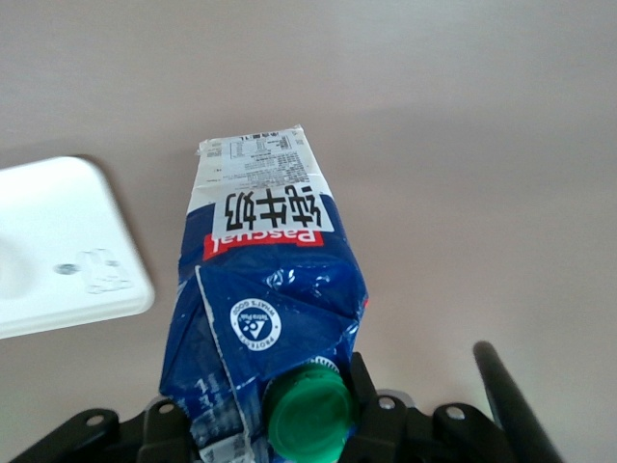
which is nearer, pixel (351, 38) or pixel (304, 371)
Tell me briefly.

pixel (304, 371)

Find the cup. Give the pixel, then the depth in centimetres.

I can't find the cup in this picture.

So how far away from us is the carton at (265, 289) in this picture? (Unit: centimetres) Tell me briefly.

Estimated at 12.3 cm.

